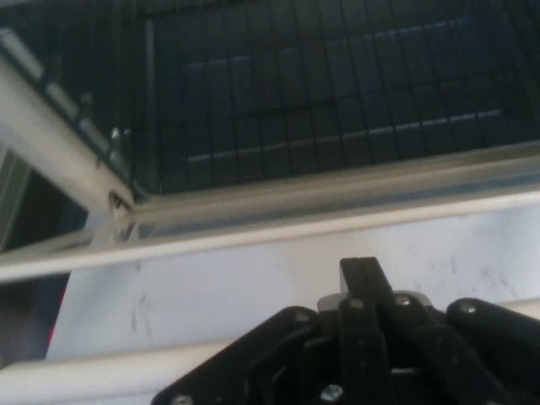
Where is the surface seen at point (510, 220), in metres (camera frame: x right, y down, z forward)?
(0.201, 0.016, 0.432)

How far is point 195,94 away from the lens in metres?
0.497

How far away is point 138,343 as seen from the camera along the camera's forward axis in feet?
1.396

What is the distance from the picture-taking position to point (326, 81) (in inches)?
19.34

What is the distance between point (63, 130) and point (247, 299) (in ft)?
0.661

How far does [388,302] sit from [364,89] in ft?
1.233

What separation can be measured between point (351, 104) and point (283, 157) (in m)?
0.083

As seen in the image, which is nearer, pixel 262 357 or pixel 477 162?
pixel 262 357

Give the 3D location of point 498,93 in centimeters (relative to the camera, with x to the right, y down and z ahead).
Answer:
(20.4, -9.8, 46.3)

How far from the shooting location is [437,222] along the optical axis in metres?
0.436

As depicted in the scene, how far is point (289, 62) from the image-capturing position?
0.503 meters

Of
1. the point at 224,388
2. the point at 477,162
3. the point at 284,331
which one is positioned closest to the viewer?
the point at 224,388

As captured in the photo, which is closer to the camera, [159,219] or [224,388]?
[224,388]

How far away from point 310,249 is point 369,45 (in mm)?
212

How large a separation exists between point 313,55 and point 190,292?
0.257 metres

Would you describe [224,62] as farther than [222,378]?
Yes

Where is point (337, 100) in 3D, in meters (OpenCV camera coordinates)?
(0.063, -0.095, 0.481)

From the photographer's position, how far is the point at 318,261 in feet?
1.431

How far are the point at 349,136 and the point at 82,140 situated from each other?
0.234 m

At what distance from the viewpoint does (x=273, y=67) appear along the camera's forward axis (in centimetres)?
50.3

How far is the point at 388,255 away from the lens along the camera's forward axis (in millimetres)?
432

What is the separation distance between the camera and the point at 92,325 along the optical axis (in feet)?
1.435

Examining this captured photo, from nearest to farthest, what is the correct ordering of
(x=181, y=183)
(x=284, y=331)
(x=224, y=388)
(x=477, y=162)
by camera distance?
(x=224, y=388) → (x=284, y=331) → (x=477, y=162) → (x=181, y=183)
